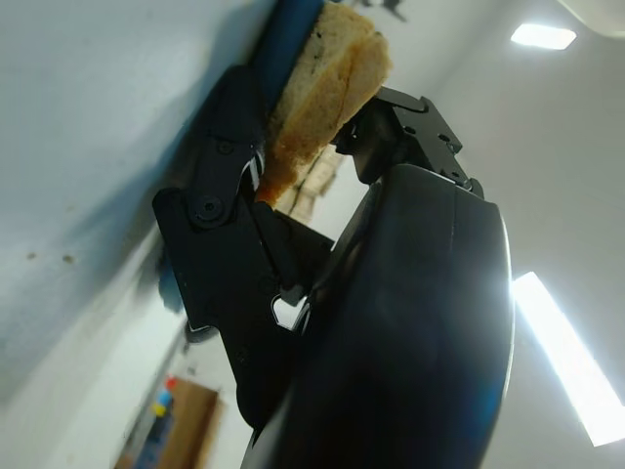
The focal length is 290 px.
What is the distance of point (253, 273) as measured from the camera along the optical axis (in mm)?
76

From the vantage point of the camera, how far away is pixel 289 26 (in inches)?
3.87

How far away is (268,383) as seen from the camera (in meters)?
0.070

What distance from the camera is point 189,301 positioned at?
0.241 ft

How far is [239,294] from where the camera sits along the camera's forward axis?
0.075 m

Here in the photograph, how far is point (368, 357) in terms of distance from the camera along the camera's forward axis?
5.4 centimetres

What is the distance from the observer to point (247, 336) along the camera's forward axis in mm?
73

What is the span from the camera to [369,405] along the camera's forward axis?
0.172ft
